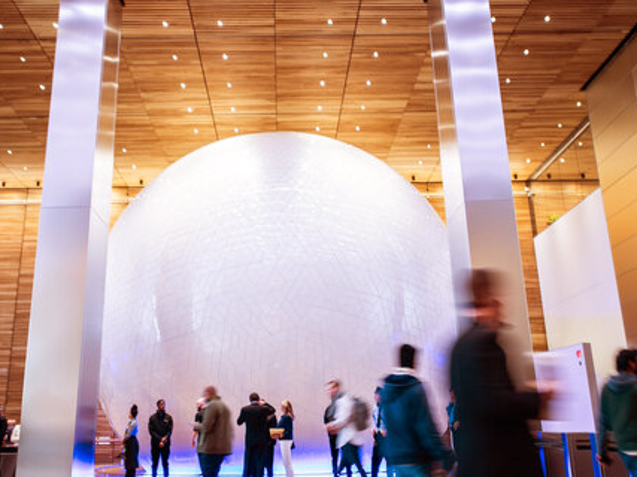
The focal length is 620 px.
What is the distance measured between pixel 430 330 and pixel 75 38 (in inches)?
224

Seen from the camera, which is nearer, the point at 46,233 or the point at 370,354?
the point at 46,233

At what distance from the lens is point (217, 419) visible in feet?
21.9

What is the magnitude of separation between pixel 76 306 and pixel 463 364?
4.02 meters

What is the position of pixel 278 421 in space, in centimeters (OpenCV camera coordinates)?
(-51, 228, 772)

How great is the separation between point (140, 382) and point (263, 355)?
1.83m

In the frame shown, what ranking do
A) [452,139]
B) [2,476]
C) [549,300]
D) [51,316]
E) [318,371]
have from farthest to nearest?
[549,300] > [2,476] > [318,371] > [452,139] > [51,316]

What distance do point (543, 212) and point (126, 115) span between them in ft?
41.6

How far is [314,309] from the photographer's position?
7890mm

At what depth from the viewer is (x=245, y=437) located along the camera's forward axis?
7364mm

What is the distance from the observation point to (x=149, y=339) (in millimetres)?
8176

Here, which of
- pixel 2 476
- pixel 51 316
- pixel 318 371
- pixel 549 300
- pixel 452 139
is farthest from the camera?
pixel 549 300

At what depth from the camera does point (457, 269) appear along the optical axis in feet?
21.1

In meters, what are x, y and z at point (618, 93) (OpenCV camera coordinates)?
(6.44, -3.14, 13.96)

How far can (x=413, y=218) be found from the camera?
9406 millimetres

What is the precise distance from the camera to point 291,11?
11949mm

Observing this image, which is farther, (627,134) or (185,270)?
(627,134)

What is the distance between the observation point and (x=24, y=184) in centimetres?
1969

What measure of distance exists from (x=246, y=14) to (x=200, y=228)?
5.42 metres

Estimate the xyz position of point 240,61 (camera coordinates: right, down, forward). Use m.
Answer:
(-1.71, -3.88, 13.56)

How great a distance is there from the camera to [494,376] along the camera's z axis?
99.0 inches

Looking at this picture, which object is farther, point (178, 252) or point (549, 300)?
point (549, 300)

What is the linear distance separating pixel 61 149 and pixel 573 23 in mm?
10617
